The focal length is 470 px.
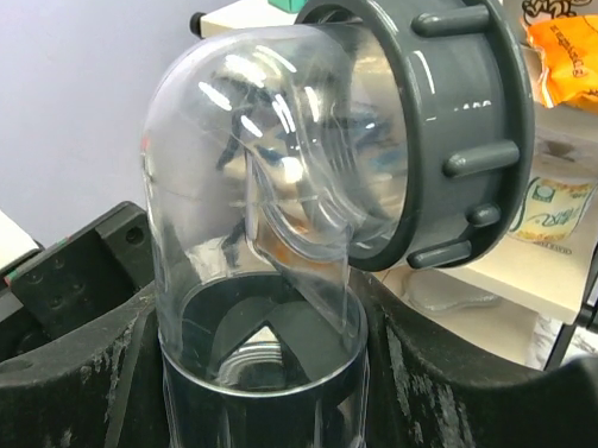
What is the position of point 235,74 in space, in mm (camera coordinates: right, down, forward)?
(-11, -26, 81)

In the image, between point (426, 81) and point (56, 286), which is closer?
point (426, 81)

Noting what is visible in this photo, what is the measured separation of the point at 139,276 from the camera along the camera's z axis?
0.199 metres

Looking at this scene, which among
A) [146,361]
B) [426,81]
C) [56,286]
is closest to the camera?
[426,81]

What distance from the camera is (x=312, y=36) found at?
0.289 ft

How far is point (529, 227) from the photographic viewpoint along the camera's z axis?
1.738 feet

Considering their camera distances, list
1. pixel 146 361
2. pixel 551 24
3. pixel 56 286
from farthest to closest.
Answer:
pixel 551 24, pixel 56 286, pixel 146 361

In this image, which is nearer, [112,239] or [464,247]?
[464,247]

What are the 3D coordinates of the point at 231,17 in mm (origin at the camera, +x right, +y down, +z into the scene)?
(-75, -228, 508)

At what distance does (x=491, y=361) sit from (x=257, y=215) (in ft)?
0.151

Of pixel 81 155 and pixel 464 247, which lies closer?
pixel 464 247

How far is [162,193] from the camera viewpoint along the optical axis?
0.083m

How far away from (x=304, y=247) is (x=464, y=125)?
0.114 ft

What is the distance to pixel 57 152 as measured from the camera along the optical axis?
0.602 metres

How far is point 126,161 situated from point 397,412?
0.661m

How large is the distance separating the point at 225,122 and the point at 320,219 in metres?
0.024

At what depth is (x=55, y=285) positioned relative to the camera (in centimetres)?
18.9

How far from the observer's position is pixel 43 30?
513 mm

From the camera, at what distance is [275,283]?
87mm

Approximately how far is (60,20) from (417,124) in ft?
1.879

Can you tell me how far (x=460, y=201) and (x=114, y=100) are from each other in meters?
0.618

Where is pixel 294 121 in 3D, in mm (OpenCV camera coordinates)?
(-1, -18, 81)

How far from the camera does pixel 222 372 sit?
9.0cm
